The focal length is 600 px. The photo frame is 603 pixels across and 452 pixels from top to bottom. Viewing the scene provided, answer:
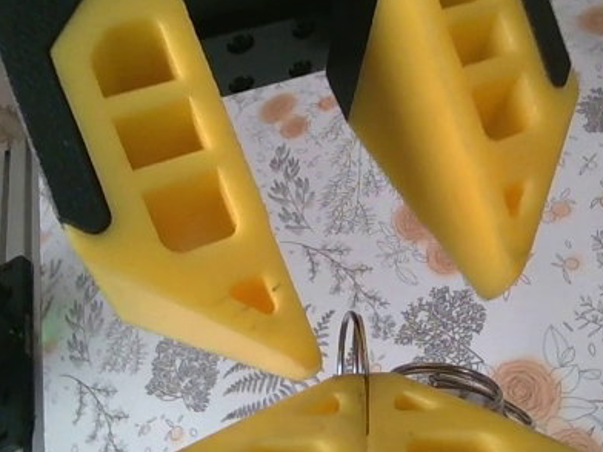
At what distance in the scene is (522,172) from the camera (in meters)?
0.10

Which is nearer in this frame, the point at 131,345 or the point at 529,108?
the point at 529,108

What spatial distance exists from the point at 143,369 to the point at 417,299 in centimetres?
21.3

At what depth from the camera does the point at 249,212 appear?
0.284ft

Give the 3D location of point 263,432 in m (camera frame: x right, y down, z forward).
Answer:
(-0.004, 0.025, 0.076)

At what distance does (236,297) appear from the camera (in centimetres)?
8.6

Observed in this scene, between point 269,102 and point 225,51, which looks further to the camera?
point 269,102

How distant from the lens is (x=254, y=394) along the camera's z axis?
41.5 cm

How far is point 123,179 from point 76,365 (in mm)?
461

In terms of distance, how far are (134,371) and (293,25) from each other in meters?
0.39

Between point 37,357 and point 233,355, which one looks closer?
point 233,355

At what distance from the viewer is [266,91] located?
2.011 ft

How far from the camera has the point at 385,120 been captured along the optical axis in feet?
0.41

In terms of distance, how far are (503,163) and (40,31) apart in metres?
0.07

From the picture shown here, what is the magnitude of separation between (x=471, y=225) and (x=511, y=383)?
274 millimetres

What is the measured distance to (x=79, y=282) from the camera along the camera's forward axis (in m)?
0.56

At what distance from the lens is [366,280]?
42.8 cm

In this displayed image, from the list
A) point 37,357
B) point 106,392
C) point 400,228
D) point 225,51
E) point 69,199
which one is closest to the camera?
point 69,199

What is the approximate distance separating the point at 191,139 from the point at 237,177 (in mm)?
12

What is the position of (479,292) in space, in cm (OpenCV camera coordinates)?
(3.2, 1.2, 10.7)

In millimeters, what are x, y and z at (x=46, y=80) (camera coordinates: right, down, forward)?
(-34, -20, 83)

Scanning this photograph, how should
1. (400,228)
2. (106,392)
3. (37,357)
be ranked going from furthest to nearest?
(37,357)
(106,392)
(400,228)

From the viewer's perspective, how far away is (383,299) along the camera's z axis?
16.23 inches
